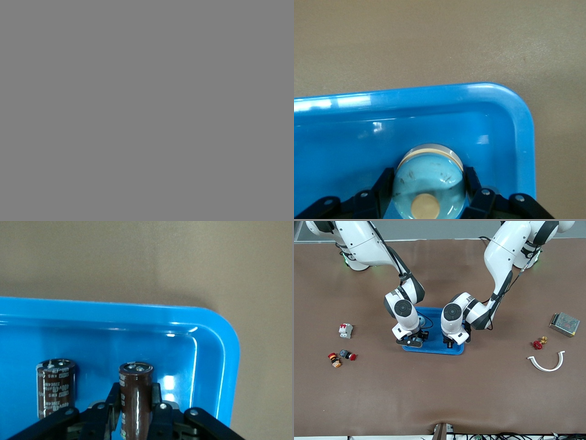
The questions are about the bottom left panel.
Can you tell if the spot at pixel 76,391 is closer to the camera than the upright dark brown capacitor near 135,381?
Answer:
No.
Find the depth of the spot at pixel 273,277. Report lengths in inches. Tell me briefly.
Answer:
About 6.1 in from the camera.
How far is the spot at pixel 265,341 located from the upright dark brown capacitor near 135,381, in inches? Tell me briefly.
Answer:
About 5.0 in.
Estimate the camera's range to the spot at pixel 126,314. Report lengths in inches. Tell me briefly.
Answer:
That's 5.1 in.
